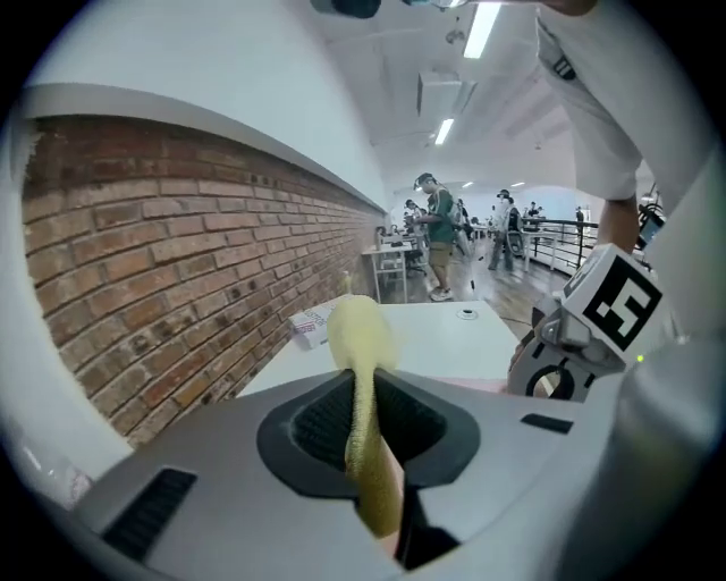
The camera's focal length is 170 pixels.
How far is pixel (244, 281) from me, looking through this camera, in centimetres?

The depth is 53.0 centimetres.

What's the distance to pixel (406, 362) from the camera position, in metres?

The camera is 0.333 metres from pixel (406, 362).

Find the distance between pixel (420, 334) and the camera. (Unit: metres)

0.418 metres or so.

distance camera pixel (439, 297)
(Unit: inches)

It's about 89.6 inches away.

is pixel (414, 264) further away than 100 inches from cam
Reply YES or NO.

YES

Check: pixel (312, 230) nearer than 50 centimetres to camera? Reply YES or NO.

NO

